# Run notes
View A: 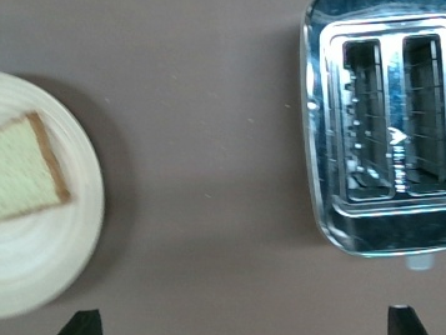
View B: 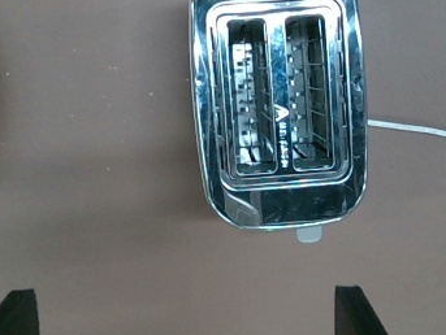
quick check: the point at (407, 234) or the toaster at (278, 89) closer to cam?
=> The toaster at (278, 89)
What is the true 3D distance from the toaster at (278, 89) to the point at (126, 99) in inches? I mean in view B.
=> 9.8 inches
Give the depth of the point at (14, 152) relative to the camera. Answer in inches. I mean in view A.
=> 24.7 inches
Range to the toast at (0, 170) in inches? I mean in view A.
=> 25.1 inches
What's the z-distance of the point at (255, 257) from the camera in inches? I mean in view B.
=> 26.1 inches
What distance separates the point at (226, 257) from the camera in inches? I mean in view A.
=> 24.7 inches
